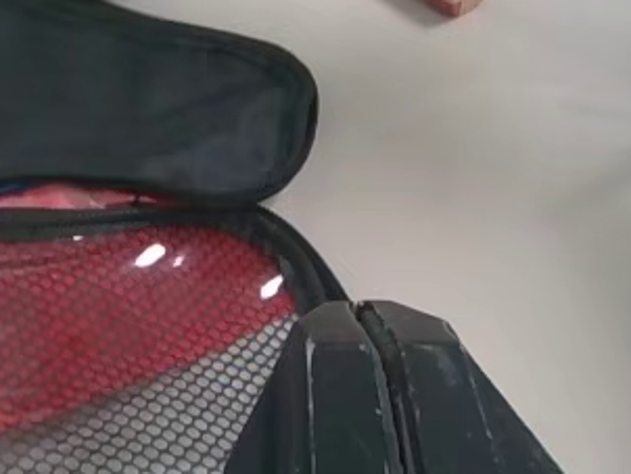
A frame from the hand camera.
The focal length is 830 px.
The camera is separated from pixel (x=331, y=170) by 30.5 centimetres.
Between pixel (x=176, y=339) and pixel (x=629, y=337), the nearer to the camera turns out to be pixel (x=176, y=339).
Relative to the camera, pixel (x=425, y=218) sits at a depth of 29.3 centimetres.
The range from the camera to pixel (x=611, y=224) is 30.0 centimetres.
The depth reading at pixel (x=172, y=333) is 22.7 centimetres.
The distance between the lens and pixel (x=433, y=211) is 29.5 centimetres.
